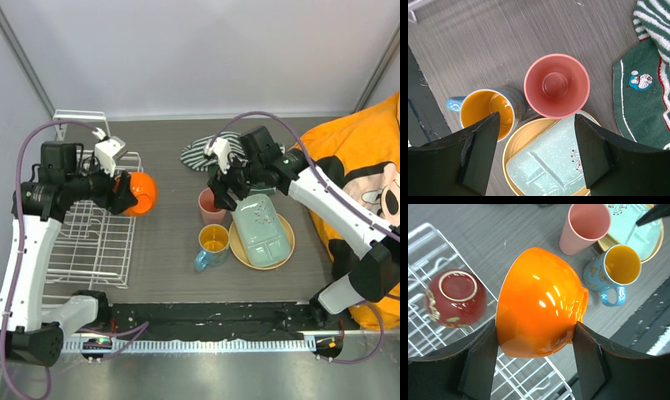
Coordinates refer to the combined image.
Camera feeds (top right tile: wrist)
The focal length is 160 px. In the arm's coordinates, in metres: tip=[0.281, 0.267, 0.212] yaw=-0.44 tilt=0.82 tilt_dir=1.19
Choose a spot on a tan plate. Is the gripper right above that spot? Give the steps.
Tan plate: at (508, 151)
Spot straight below the gripper: (541, 107)
Gap right in the picture: about -0.073 m
Gap up in the picture: about -0.105 m
Picture right, in the arm's axes = (cos(yaw), sin(yaw)) = (cos(-0.44), sin(-0.44)) = (0.905, -0.426)
Picture up, in the arm's axes = (-sin(yaw), cos(yaw)) = (0.426, 0.905)
Move = gap right * picture right + gap up * picture up = -0.073 * (0.905, -0.426) + (-0.105) * (0.426, 0.905) = (-0.111, -0.064) m
Goal = tip + move = (0.281, 0.267) + (-0.111, -0.064) = (0.170, 0.203) m
Length of the move = sqrt((-0.111)^2 + (-0.064)^2) = 0.128 m
Lined up (within 0.02 m)? 0.128 >= 0.02, so no
